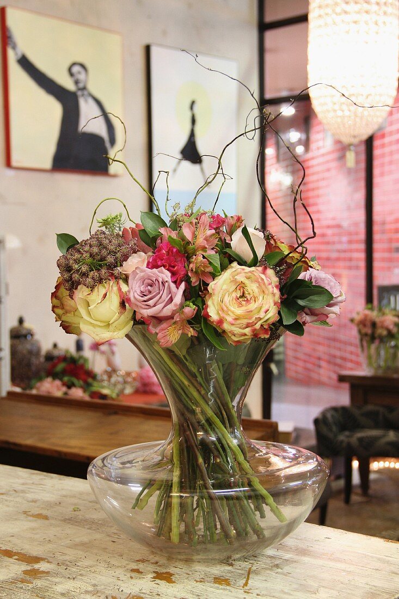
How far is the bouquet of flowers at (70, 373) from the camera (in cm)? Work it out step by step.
Edge pixels: (33, 387), (118, 394)
Real size: about 38.9 cm
Apparent size = sqrt((118 - 33)^2 + (394 - 387)^2) = 85 px
Focal length: about 710 px
Depth = focal length * real size / apparent size = 710 * 38.9 / 85 = 324.9 cm
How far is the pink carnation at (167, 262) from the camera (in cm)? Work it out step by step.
Edge pixels: (153, 252), (187, 274)
Real size: about 4.8 cm
Apparent size = sqrt((187 - 153)^2 + (274 - 252)^2) = 40 px
Depth = focal length * real size / apparent size = 710 * 4.8 / 40 = 85.2 cm
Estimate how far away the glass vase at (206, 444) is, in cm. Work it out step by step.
Edge pixels: (87, 471), (327, 471)
Real size: about 30.1 cm
Apparent size = 327 - 87 = 240 px
Depth = focal length * real size / apparent size = 710 * 30.1 / 240 = 89.0 cm
